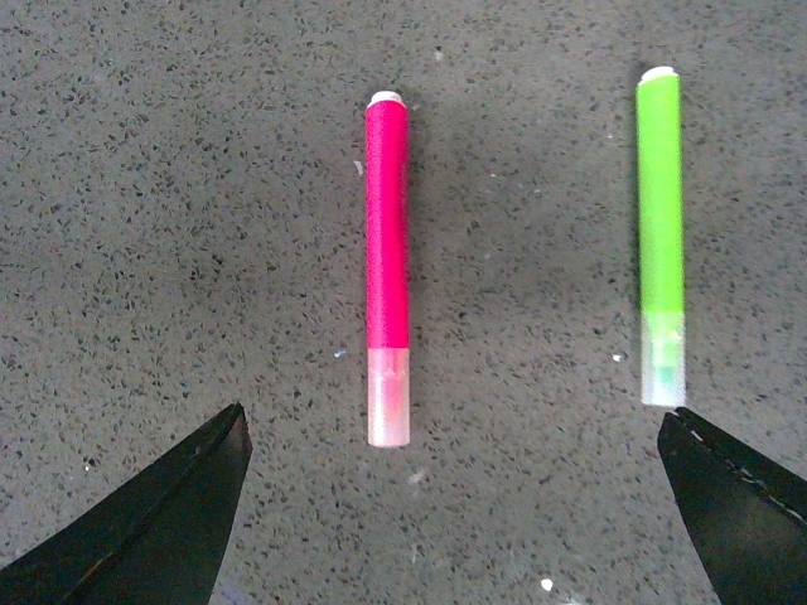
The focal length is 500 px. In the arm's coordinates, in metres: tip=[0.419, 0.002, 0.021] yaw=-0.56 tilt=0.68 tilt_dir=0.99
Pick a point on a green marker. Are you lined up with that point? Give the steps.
Green marker: pixel (660, 87)
Spot straight below the gripper: (419, 404)
Offset right in the image ≈ 0.089 m
Offset up in the image ≈ 0.120 m
Image right, in the arm's axes = (cos(yaw), sin(yaw)) = (cos(-0.56), sin(-0.56)) = (0.847, -0.531)
Image up, in the arm's axes = (-sin(yaw), cos(yaw)) = (0.531, 0.847)
Move = offset right * image right + offset up * image up = 0.089 * (0.847, -0.531) + 0.120 * (0.531, 0.847) = (0.139, 0.054) m
Goal = tip + move = (0.419, 0.002) + (0.139, 0.054) = (0.558, 0.056) m
Distance to move = sqrt(0.139^2 + 0.054^2) = 0.149 m
Lined up (within 0.02 m)? 0.149 >= 0.02, so no
